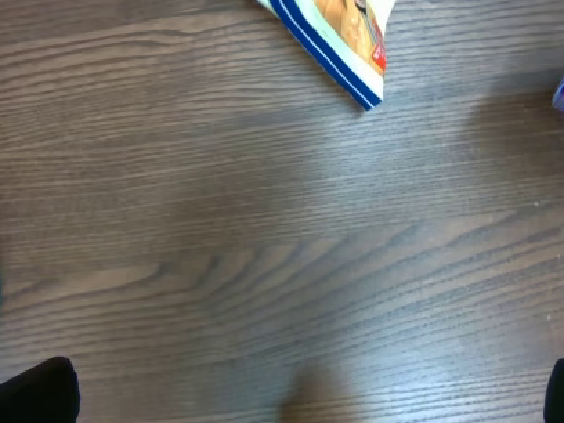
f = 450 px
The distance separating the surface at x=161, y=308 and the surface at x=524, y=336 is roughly 26.5 cm.
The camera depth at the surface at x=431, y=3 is 29.0 cm.
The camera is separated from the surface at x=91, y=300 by 33.2 cm.
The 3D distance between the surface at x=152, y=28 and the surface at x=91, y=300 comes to 19.6 cm.
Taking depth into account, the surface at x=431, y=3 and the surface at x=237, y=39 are 12.9 cm apart.
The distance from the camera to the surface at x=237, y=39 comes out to 30.1 cm.
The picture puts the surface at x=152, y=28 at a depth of 30.4 cm.
